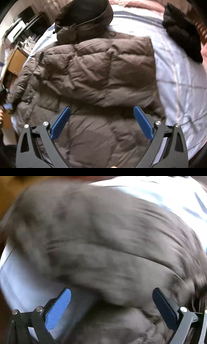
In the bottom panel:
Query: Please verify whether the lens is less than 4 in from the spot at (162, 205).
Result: no
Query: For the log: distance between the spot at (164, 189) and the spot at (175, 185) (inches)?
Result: approx. 5.5 in
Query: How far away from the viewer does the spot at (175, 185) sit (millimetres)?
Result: approx. 247 mm
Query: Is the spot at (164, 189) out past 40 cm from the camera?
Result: no
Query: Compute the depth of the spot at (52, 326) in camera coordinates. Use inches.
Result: approx. 2.5 in
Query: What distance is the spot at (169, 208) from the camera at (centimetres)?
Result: approx. 22.2 cm
